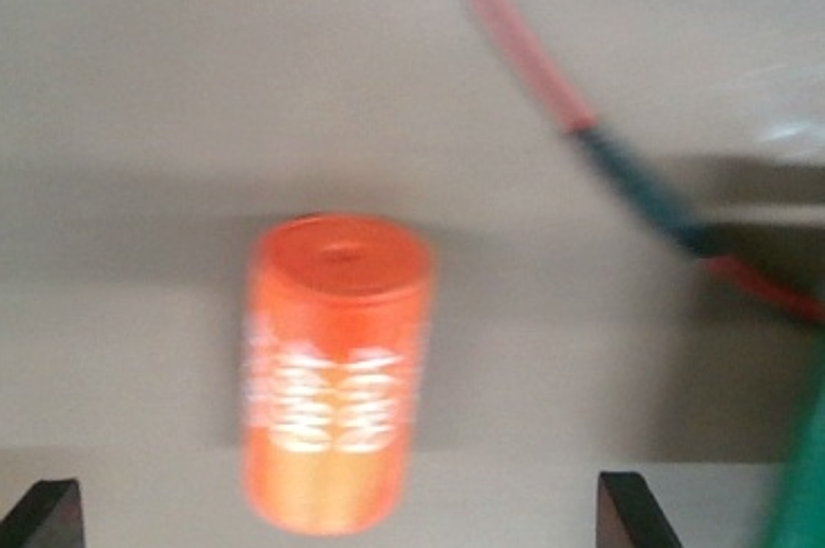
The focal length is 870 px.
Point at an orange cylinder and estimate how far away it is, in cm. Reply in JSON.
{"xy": [340, 281], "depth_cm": 22.4}
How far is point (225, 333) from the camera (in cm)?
26.9
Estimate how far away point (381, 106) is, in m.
0.242
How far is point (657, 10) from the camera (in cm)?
23.6
